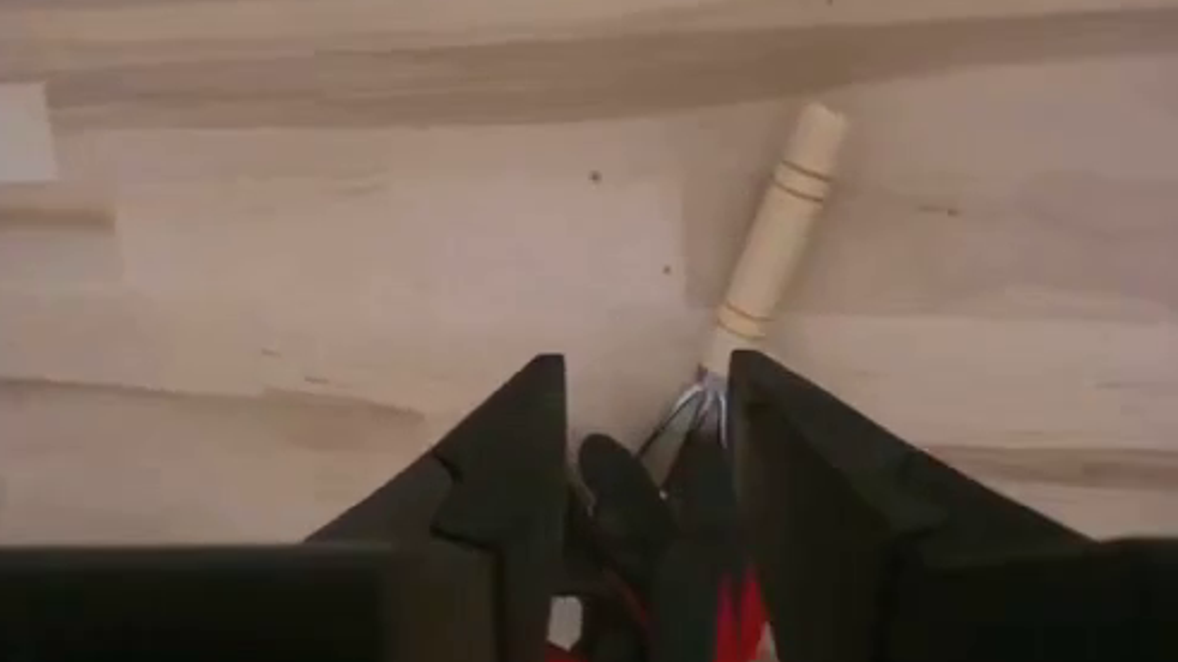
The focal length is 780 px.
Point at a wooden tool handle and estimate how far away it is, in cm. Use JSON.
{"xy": [804, 173], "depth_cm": 23.4}
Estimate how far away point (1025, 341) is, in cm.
24.2
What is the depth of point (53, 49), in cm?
31.9
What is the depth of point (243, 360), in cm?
32.6
